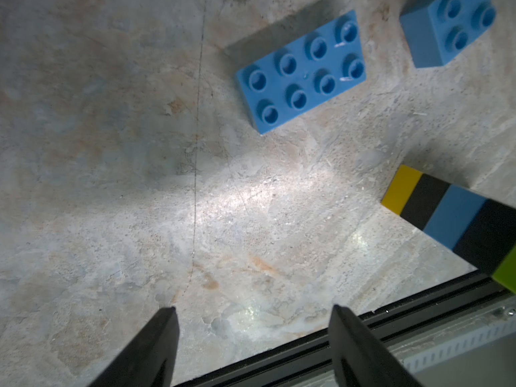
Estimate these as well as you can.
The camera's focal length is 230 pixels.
At its longest, the long brick near (299, 73) measures roughly 6.4 centimeters.
From where the picture was taken, the long brick near (299, 73) is about 11.2 centimeters away.
The distance of the square blue brick near (446, 26) from the long brick near (299, 73) is about 8.2 centimeters.
